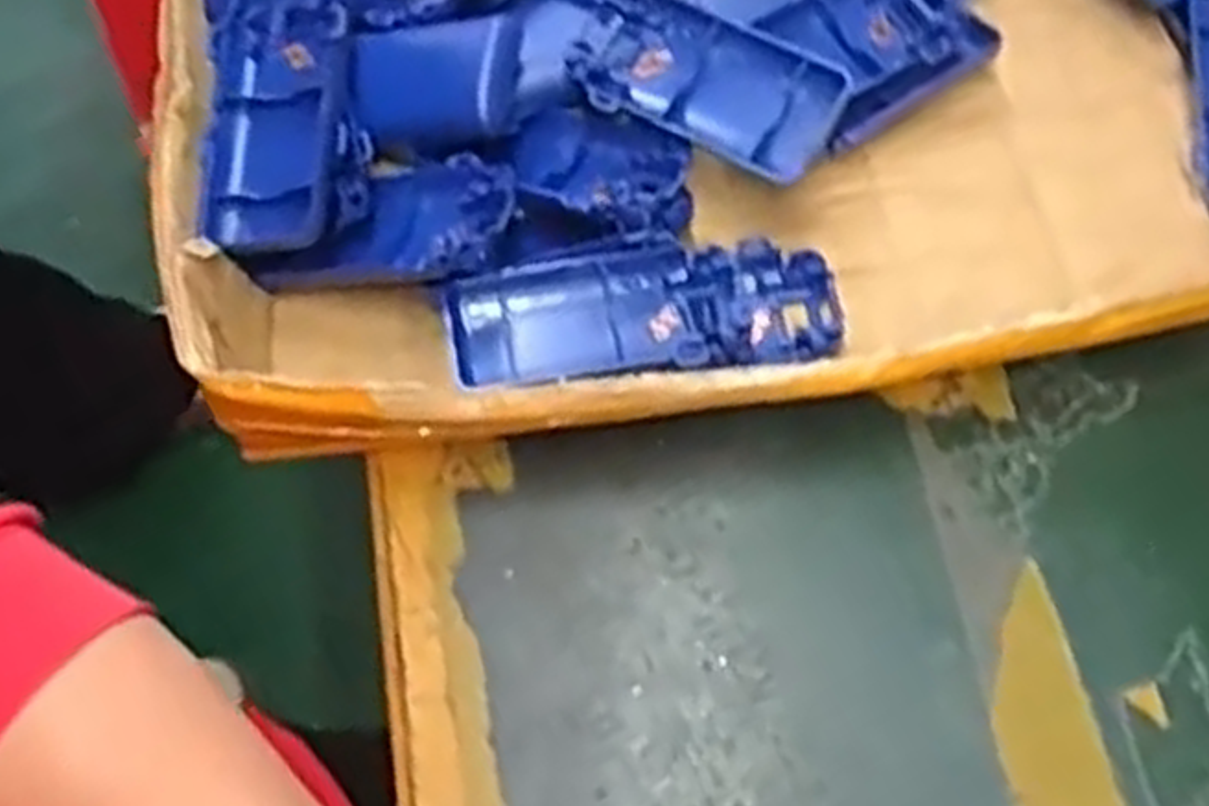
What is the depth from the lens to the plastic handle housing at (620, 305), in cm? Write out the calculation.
Edges: (447, 326), (839, 295)
Physical size across the line of sight ≈ 12.9 cm
Apparent size = √((839 − 447)² + (326 − 295)²) = 393 px
Focal length ≈ 1360 px
Distance from the camera = focal length × physical size ÷ apparent size = 1360 × 12.9 ÷ 393 = 44.6 cm
